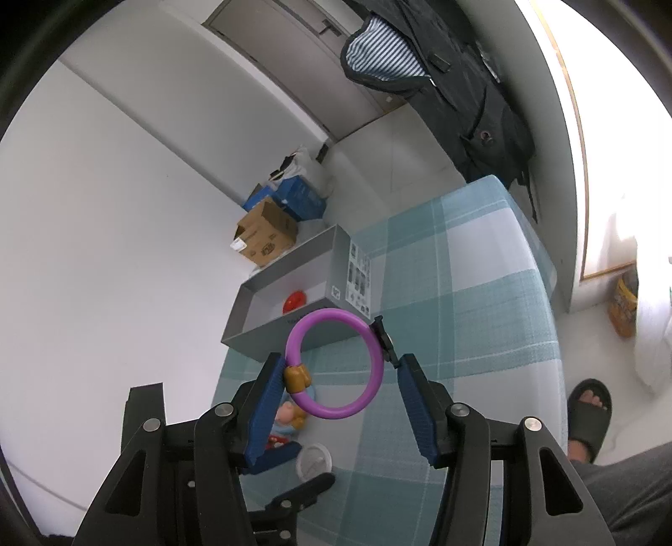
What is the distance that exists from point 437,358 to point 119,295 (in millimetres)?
1151

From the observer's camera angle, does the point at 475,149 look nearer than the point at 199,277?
Yes

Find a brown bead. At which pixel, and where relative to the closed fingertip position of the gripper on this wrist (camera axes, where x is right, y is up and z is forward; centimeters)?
(296, 378), offset (-2.2, -0.3, -1.8)

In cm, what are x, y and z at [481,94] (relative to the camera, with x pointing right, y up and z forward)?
(20.6, 29.3, 25.8)

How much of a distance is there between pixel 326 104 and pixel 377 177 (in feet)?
4.406

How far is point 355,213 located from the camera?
126.8 centimetres

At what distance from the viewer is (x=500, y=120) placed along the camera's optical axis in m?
0.271

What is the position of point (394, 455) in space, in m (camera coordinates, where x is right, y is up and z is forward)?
(0.037, -0.117, 0.156)

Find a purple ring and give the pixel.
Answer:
(336, 412)

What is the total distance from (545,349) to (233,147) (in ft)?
5.999

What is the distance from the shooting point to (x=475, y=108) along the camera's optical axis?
28.3cm

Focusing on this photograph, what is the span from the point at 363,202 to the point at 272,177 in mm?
618

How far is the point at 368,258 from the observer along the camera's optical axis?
29.5cm

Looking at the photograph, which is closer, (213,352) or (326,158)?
(213,352)

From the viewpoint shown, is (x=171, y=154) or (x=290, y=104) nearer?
(x=171, y=154)

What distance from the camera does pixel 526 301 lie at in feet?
0.492

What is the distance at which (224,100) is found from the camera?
1.384 m

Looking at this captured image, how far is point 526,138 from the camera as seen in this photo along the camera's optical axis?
291mm

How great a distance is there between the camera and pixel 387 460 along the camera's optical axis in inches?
6.15
